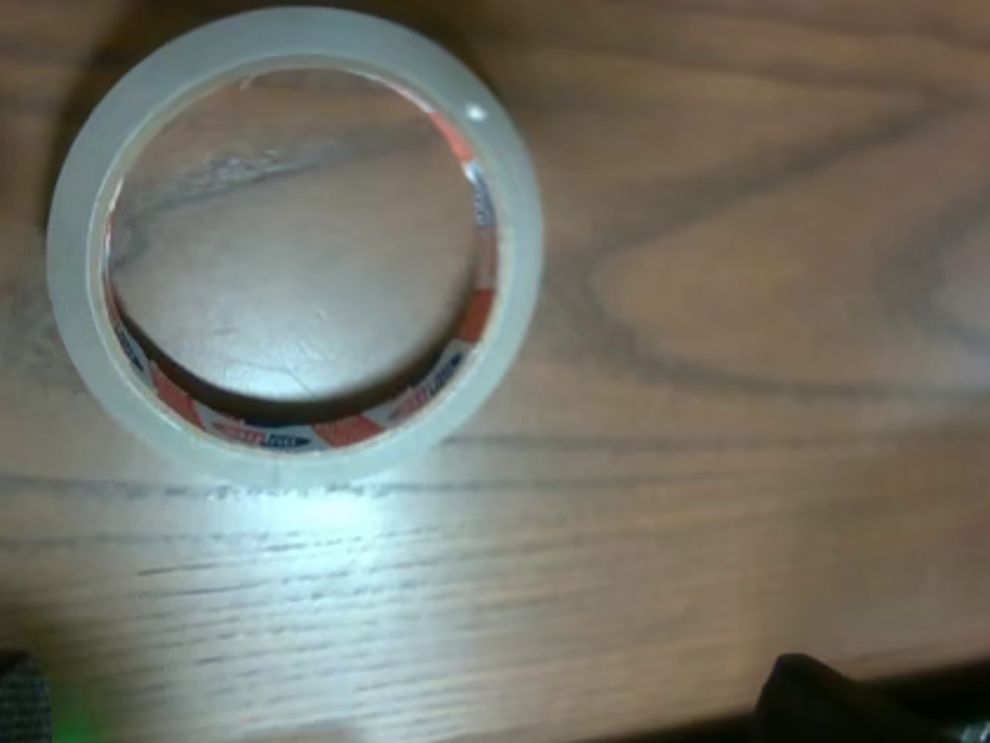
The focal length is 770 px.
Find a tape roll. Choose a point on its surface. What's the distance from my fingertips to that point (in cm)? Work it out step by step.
Where the fingertips would meet: at (387, 694), depth ≈ 9.5 cm
Tape roll: at (278, 38), depth ≈ 12.8 cm
Ahead = object depth − fingertip depth = 12.8 − 9.5 = 3.3 cm
Right of the fingertips ≈ -1.9 cm
Down from the fingertips ≈ -9.9 cm
Straight-line distance = √(ahead² + right² + down²) = √(3.3² + (-1.9)² + (-9.9)²) = 10.6 cm
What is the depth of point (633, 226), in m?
0.169
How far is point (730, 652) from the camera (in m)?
0.250
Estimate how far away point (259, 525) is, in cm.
18.4
